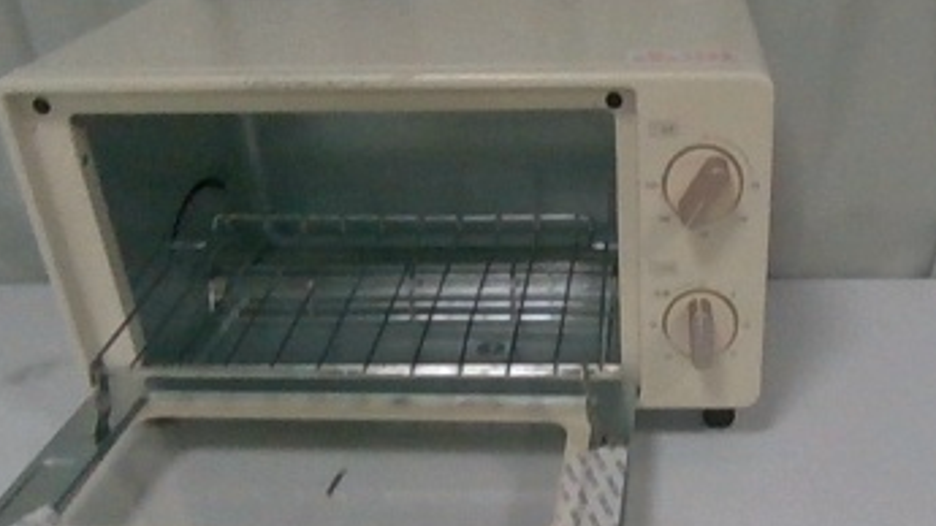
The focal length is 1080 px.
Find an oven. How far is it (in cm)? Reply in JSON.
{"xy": [386, 248], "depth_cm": 69.2}
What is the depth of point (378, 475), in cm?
54.2
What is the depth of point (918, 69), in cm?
67.0
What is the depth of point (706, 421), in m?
0.610
